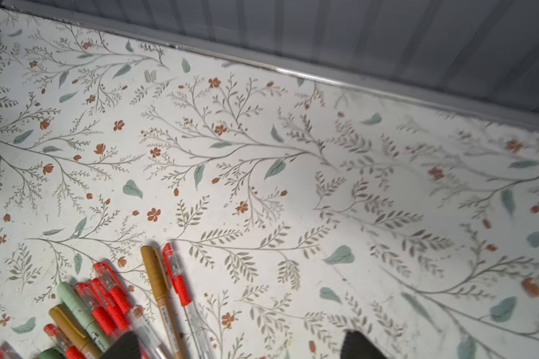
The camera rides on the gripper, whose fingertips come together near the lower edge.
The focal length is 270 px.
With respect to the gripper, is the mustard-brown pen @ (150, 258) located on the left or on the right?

My answer: left.

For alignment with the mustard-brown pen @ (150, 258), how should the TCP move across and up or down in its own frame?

Move 4.2 inches to the left and 3.9 inches down.

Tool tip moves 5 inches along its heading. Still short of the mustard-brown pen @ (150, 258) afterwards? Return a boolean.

true

